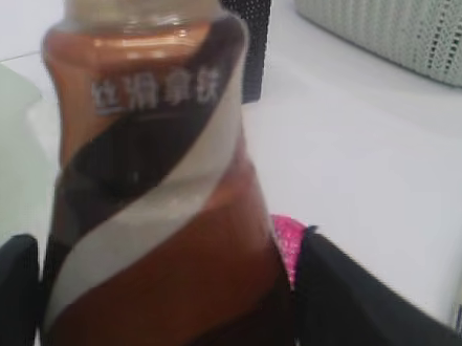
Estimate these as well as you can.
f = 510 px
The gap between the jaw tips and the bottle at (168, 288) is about 3.2 centimeters.
